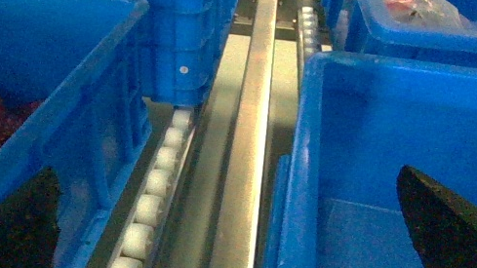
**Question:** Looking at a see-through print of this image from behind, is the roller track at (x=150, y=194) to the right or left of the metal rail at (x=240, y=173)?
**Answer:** right

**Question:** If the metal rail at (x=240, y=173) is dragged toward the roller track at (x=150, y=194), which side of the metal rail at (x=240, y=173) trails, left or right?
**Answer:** right

